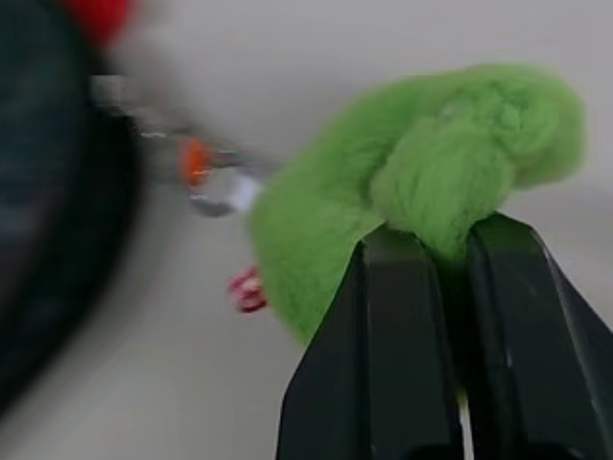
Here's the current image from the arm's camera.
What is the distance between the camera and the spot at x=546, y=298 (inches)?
3
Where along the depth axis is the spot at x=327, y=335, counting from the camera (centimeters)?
7
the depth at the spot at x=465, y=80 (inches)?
4
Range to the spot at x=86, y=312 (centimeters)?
18
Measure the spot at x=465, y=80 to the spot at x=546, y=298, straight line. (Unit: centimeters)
4
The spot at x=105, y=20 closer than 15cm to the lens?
no
